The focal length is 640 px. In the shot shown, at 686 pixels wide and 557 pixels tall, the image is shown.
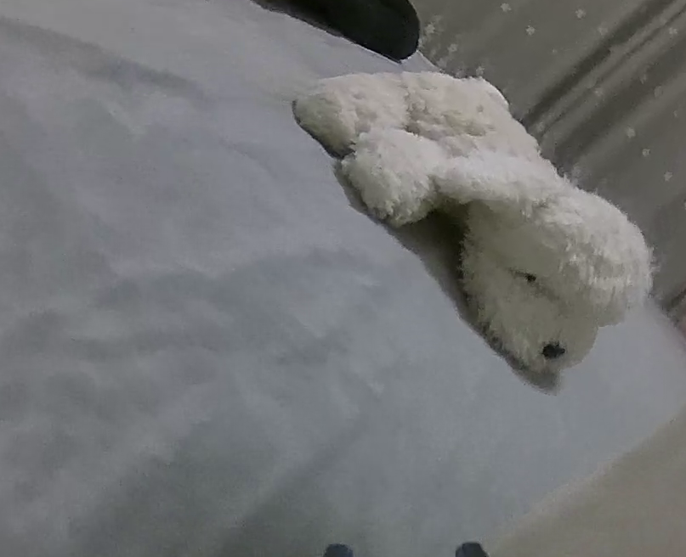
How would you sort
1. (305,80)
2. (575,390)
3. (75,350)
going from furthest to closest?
(305,80) → (575,390) → (75,350)

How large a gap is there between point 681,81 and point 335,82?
6.214 ft

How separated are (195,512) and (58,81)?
0.191m

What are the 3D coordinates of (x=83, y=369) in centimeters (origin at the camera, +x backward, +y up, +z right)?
(-15.1, -2.1, -6.6)

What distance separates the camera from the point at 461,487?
23.3 centimetres

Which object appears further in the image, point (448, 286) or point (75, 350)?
point (448, 286)

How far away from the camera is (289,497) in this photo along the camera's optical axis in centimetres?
16.9

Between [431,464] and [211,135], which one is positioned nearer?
[431,464]

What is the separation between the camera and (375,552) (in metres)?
0.175

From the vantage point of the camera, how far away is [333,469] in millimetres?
191

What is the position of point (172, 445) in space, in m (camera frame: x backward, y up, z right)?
(-0.154, -0.041, -0.044)

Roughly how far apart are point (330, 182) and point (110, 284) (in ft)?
0.669

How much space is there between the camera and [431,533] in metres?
0.200

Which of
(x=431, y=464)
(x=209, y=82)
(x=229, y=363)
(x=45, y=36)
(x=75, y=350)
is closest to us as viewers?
(x=75, y=350)

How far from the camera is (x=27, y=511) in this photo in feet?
0.370

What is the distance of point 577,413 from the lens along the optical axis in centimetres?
39.5

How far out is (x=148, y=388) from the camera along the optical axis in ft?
0.533

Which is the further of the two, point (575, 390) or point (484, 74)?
point (484, 74)

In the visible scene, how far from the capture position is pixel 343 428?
21.0 centimetres

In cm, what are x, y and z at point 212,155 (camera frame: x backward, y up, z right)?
(-28.7, 5.8, -6.0)

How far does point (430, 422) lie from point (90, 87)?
0.678ft

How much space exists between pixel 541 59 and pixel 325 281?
200.9 centimetres
